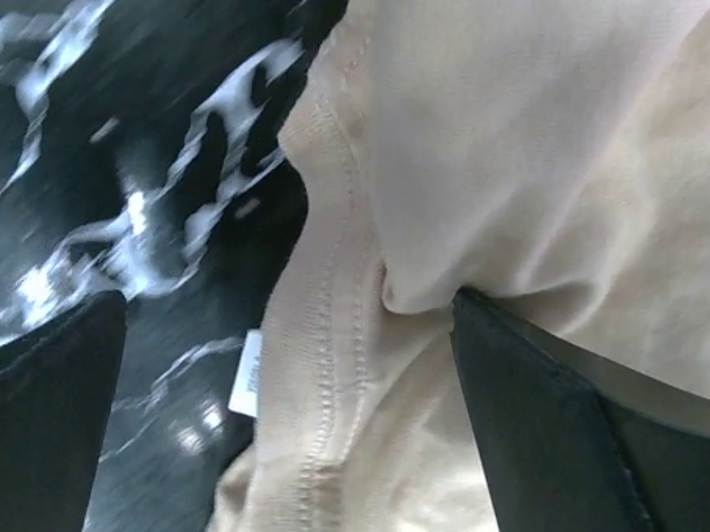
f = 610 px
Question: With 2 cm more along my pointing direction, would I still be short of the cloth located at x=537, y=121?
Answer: Nope

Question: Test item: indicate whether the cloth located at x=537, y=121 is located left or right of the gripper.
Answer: Right

